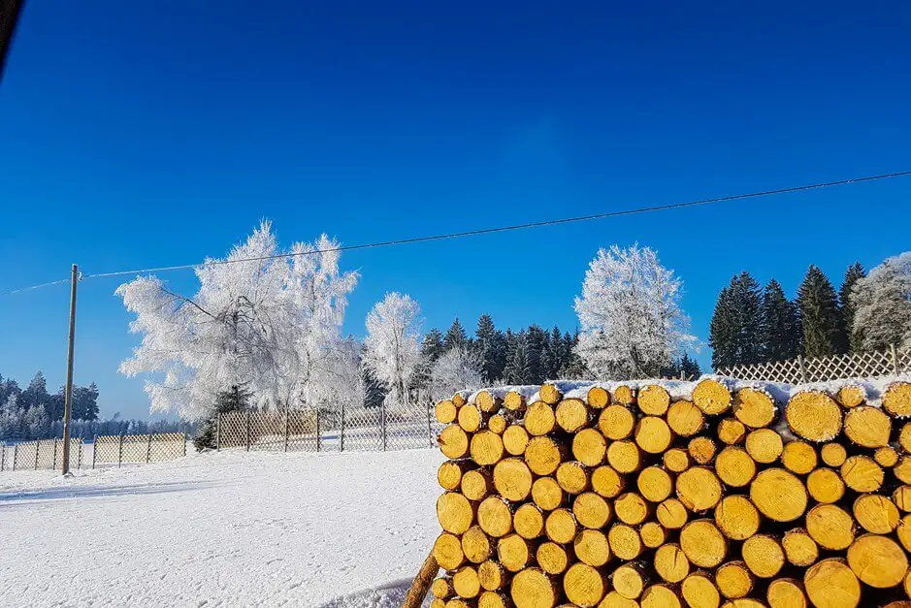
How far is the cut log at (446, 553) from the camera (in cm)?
357.2
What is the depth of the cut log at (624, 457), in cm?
304.9
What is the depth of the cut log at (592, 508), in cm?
310.4
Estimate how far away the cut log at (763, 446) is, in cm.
274.6
